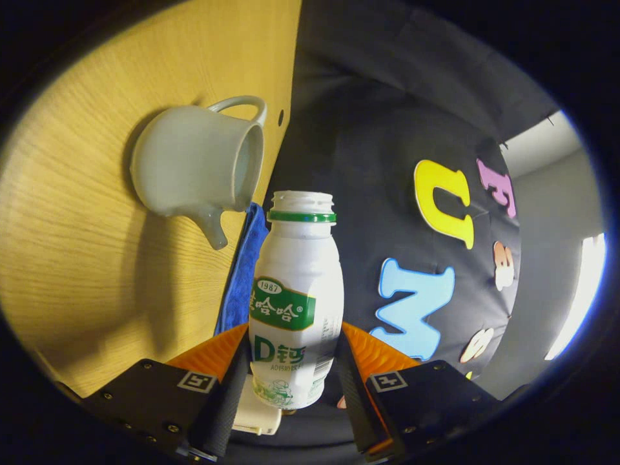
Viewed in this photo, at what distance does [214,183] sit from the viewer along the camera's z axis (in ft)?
0.22

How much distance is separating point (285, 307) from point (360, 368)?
2.12 inches

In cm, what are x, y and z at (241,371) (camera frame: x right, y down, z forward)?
(-3.6, 8.7, 8.5)

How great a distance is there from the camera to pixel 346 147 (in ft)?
1.69

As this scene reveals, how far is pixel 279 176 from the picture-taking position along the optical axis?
1.605 ft

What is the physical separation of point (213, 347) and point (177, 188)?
0.10m

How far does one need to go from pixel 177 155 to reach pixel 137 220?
0.174 feet

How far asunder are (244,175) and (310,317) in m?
0.09

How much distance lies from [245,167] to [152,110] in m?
0.07

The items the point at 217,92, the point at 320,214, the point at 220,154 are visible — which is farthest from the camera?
the point at 217,92

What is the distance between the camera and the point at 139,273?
8.5cm

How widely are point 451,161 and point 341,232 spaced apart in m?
0.53

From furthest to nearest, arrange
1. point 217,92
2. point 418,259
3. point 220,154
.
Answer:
point 418,259 > point 217,92 > point 220,154

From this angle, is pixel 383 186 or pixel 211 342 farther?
pixel 383 186

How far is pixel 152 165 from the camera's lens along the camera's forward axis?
0.186ft

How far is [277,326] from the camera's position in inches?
3.62

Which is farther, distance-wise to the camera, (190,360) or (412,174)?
(412,174)

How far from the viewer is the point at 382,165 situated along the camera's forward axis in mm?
508

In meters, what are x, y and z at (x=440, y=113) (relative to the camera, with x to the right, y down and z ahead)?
(0.538, -0.542, 0.569)

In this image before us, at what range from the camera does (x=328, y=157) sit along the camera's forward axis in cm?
50.6

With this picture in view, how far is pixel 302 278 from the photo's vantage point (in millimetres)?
91

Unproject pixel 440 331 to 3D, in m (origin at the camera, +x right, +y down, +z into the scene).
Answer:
(0.372, 0.304, 0.425)

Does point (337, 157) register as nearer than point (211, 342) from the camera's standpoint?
No
